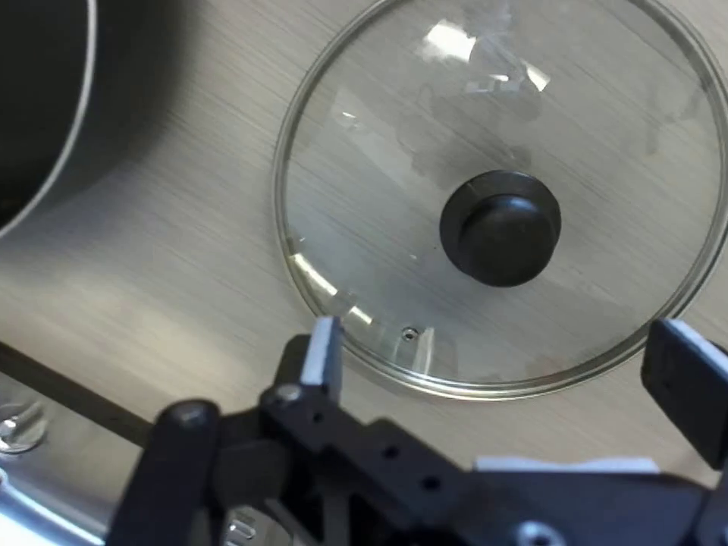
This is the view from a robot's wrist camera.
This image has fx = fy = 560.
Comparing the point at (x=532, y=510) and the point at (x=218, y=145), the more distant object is the point at (x=218, y=145).
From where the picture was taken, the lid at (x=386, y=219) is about 32cm away.
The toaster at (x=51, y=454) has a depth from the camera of 33cm.
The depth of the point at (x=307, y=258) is 34cm.
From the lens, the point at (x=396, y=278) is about 33cm away.
